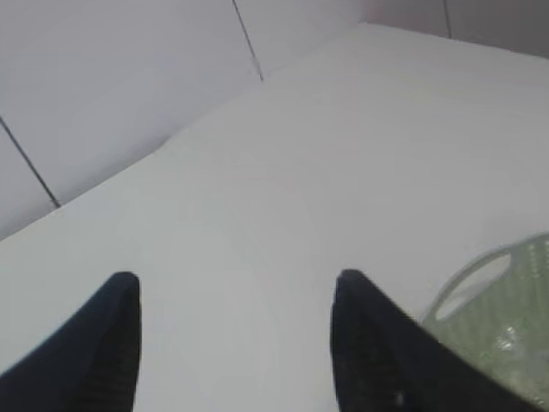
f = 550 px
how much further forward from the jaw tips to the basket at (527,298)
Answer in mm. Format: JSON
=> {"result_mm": 227}
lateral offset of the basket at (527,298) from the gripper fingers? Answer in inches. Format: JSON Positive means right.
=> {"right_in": 8.1}
